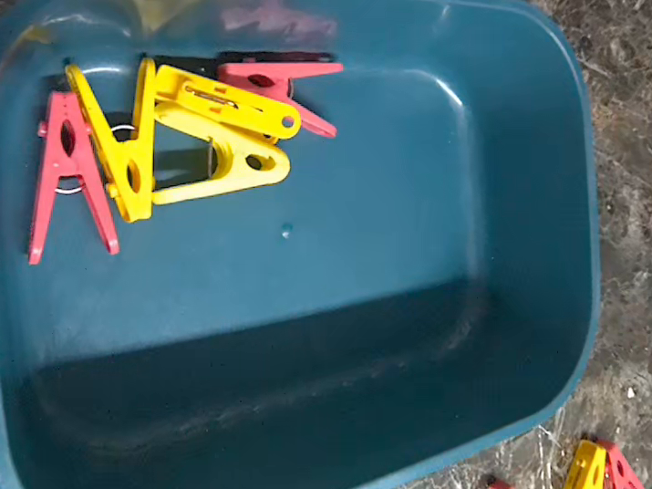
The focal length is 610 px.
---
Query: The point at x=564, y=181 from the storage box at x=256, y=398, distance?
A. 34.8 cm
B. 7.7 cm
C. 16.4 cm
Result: C
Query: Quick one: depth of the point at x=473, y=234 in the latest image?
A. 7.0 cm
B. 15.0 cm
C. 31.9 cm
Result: C
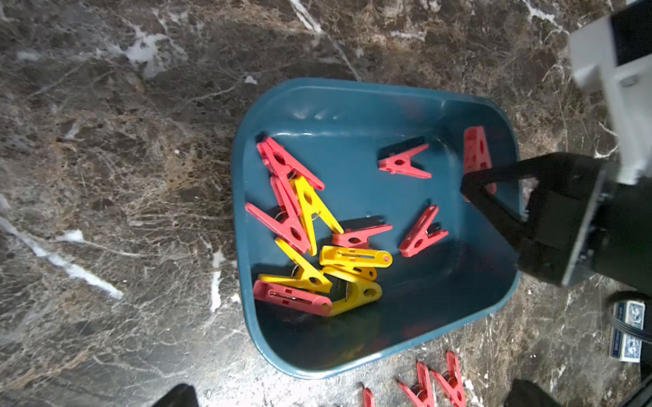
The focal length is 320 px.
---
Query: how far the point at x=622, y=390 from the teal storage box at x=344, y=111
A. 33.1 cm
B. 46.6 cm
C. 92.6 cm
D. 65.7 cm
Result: D
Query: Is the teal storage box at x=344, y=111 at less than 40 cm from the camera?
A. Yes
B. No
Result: A
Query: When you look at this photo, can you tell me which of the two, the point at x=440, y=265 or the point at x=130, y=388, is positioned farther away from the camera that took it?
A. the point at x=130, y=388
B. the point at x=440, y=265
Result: B
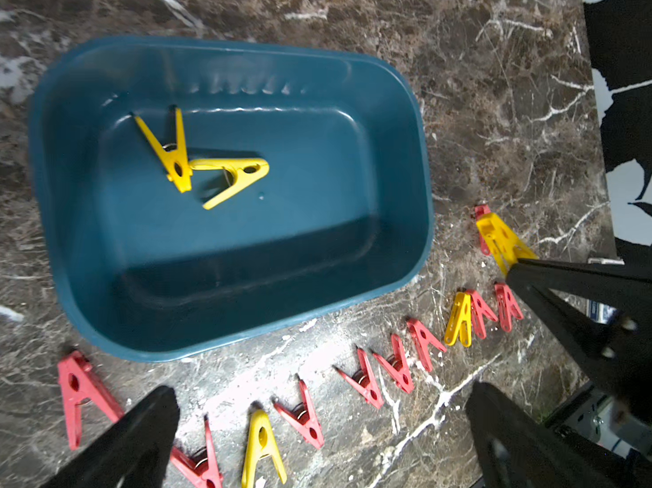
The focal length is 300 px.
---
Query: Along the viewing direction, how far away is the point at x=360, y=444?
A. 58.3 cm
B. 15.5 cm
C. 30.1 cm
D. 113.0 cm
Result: C
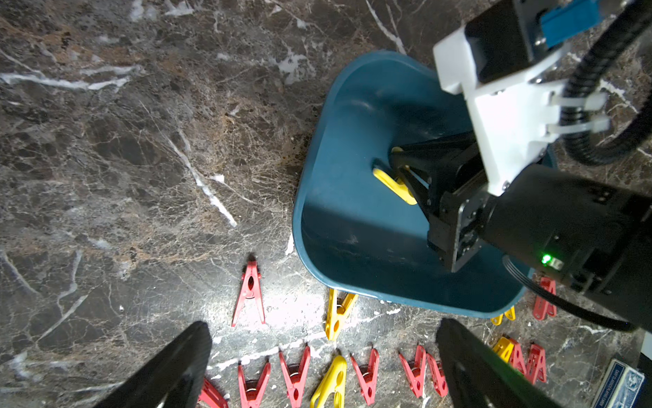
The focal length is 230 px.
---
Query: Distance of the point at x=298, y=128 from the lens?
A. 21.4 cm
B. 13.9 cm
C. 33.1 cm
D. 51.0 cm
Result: A
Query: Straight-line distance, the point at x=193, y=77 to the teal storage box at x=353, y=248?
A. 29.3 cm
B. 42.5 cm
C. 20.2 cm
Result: C
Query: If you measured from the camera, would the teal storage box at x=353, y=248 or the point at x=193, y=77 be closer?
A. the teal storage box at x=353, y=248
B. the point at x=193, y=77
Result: B
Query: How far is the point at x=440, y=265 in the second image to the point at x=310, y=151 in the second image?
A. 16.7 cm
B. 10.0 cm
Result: A
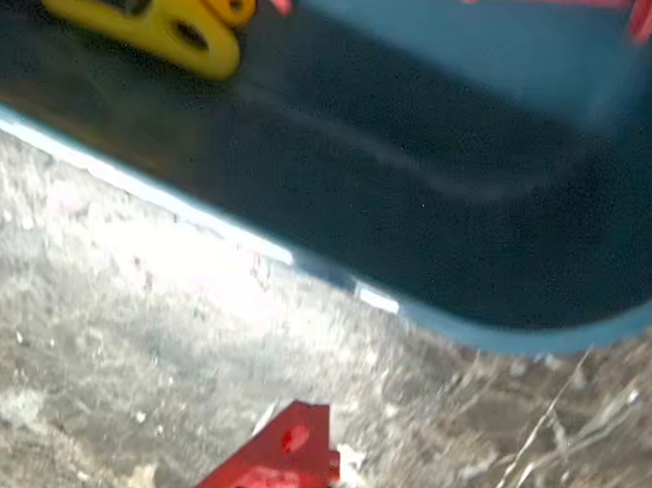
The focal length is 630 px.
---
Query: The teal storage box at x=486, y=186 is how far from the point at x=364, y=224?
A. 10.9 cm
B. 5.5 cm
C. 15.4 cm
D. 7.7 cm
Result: B
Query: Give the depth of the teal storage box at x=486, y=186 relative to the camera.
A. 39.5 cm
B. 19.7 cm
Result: B
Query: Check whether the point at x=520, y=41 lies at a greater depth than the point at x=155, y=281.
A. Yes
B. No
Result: B
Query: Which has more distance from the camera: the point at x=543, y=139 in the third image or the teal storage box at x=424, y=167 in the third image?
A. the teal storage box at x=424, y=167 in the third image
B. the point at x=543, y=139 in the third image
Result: B
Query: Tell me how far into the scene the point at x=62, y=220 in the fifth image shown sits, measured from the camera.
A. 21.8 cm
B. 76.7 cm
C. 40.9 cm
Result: A
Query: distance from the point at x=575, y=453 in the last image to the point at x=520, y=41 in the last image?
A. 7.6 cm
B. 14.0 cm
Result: B
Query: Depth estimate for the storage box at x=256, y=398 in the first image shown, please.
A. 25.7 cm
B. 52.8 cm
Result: A
